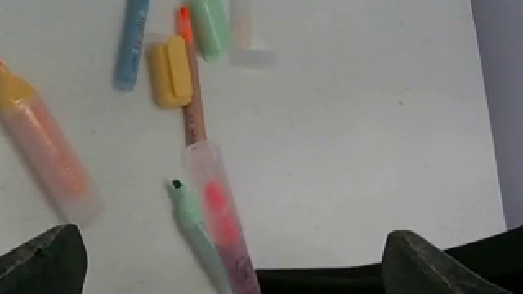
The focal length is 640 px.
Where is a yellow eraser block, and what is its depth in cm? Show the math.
Location: (165, 57)
Opposite edges: (165, 42), (176, 107)
Size in the image = sqrt((176 - 165)^2 + (107 - 42)^2) = 66 px
True size ≈ 4.2 cm
Depth = focal length * true size / size in the image = 640 * 4.2 / 66 = 40.7 cm
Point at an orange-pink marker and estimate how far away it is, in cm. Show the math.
Location: (31, 126)
Opposite edges: (21, 151), (59, 127)
Size in the image = sqrt((59 - 21)^2 + (151 - 127)^2) = 45 px
True size ≈ 2.4 cm
Depth = focal length * true size / size in the image = 640 * 2.4 / 45 = 34.1 cm
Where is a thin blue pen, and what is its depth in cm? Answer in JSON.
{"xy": [129, 53], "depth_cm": 39.9}
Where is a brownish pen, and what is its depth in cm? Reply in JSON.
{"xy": [195, 110], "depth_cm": 43.3}
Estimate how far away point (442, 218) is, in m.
0.667
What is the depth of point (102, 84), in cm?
39.3
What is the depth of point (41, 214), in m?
0.357
